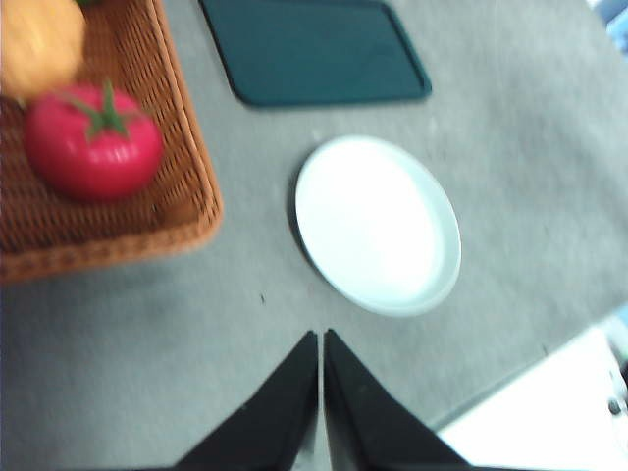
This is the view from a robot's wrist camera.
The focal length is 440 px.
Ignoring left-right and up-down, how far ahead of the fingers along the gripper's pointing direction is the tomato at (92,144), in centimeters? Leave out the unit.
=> 17.2
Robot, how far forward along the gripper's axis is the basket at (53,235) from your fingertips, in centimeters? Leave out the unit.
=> 18.7
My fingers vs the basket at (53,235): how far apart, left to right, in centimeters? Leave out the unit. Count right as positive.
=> -18.7
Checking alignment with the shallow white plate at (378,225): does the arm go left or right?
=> right
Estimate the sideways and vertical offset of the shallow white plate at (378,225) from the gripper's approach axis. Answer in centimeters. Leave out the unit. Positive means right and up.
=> 5.6, -7.6
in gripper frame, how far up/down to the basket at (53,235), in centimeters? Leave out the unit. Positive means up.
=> -3.7
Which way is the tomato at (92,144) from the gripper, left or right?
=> left
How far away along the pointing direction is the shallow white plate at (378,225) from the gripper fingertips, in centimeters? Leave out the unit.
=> 31.9
